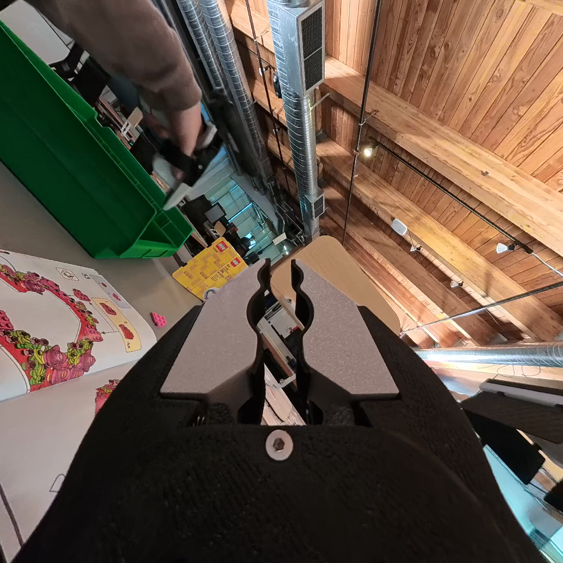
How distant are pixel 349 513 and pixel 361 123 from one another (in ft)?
10.803

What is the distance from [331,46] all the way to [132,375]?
4239 millimetres

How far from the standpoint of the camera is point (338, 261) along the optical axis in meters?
0.630

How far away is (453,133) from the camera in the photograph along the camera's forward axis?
244.1 cm

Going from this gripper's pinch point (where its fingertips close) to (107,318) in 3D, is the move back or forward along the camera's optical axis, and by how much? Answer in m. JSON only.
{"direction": "forward", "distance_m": 0.072}

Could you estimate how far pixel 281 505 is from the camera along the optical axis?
1.66 inches

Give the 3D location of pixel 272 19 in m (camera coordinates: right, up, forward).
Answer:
(-0.090, 2.558, 2.306)

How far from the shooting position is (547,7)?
1.287 metres

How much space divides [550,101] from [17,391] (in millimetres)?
3057

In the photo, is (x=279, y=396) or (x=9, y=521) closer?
(x=9, y=521)

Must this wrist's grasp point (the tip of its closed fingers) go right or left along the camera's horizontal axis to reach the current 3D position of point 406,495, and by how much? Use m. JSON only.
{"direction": "right", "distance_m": 0.023}

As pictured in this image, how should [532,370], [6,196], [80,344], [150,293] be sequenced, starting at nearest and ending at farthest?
[80,344] → [6,196] → [150,293] → [532,370]

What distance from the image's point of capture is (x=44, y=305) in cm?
17.9

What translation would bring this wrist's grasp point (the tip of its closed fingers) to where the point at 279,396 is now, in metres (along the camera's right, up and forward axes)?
(-0.004, -0.291, 0.417)

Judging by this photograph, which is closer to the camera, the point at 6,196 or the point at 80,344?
the point at 80,344

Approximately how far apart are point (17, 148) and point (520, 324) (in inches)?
169.57

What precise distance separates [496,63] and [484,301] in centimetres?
315.7

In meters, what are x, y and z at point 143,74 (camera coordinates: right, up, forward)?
(-0.158, 0.237, 0.271)

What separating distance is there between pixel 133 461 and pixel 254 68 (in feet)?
20.899

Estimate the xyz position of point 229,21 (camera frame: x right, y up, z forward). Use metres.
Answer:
(-0.830, 4.124, 3.747)

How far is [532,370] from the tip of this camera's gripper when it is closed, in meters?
4.377

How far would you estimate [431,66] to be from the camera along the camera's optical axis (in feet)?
7.355

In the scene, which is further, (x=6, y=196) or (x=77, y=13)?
(x=6, y=196)

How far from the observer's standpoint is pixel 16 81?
26.2 centimetres

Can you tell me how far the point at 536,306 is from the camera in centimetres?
294.3

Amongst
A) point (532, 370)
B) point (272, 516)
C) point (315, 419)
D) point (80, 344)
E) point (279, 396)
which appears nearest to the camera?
point (272, 516)

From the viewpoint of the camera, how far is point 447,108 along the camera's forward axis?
2371 mm
